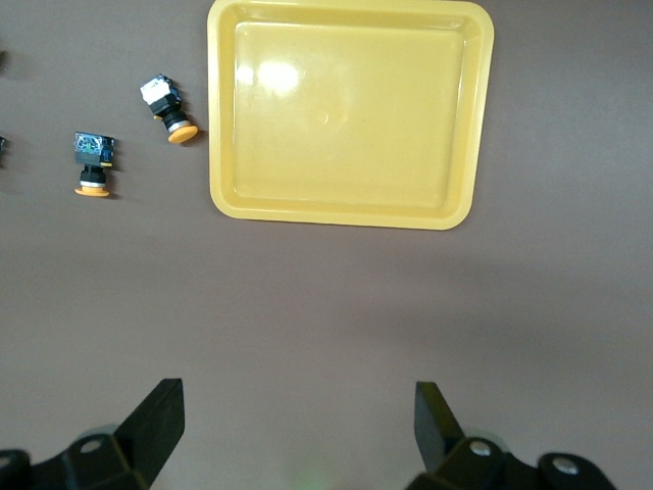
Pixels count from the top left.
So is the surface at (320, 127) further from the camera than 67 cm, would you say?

No

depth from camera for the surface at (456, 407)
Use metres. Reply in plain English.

The surface at (456, 407) lies at roughly 0.591 m from the camera.

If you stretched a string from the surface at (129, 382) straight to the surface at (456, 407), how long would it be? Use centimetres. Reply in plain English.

The segment joining the surface at (129, 382) and the surface at (456, 407) has a length of 49.8 cm.

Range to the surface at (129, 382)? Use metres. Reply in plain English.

The range from the camera to the surface at (129, 382) is 0.598 m.

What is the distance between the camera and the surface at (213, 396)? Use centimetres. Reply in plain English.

From the viewpoint of this photo, the surface at (213, 396) is 59.9 cm away.

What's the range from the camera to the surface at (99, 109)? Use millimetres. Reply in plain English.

Relative to the camera, the surface at (99, 109) sits at a depth of 512 mm.

